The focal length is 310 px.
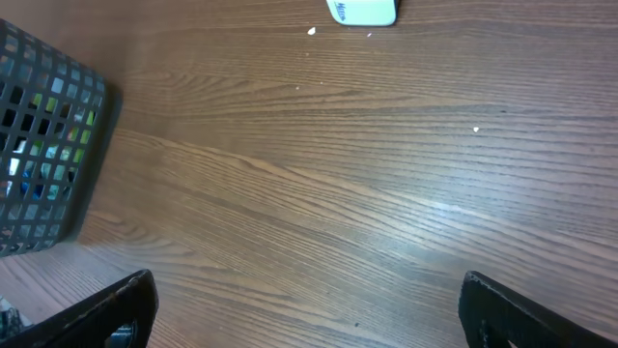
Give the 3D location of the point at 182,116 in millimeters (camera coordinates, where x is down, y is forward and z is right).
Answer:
(-99, 553, -220)

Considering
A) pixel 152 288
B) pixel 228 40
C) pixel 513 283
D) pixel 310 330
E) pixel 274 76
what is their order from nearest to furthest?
pixel 152 288
pixel 513 283
pixel 310 330
pixel 274 76
pixel 228 40

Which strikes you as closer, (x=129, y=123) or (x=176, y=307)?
(x=176, y=307)

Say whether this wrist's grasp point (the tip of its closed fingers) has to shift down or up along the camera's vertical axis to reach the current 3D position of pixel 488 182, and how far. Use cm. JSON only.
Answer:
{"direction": "up", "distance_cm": 2.4}

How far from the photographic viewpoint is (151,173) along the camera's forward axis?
1.839ft

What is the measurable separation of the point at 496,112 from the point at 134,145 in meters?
0.593

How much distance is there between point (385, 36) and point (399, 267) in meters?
0.295

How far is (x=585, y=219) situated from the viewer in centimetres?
29.6

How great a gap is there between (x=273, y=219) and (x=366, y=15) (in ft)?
0.982

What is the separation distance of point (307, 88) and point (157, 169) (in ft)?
1.008

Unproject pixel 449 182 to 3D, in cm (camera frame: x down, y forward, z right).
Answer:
(1.1, 35.2, 16.1)

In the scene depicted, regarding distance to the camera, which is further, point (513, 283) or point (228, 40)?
point (228, 40)

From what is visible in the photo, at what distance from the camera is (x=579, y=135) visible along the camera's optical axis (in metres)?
0.309

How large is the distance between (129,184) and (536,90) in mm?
636

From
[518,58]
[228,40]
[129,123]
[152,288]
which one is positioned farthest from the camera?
[129,123]

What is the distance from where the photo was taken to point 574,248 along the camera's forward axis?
0.295 metres

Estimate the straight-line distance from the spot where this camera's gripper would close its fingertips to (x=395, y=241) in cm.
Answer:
29.3

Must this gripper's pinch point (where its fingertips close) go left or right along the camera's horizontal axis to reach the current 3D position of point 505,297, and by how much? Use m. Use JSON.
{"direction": "right", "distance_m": 0.047}

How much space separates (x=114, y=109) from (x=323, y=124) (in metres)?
0.459

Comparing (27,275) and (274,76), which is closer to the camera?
(274,76)

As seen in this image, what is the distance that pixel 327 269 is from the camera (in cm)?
39.3

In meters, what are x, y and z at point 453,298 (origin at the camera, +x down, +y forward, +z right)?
(0.133, 0.330, 0.156)

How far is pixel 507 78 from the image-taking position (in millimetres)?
344

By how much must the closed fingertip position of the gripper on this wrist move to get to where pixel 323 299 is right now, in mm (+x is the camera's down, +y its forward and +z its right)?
(123, 294, 21)

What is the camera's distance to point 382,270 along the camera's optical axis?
36.5 cm

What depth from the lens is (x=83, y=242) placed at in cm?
60.9

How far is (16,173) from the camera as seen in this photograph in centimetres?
49.1
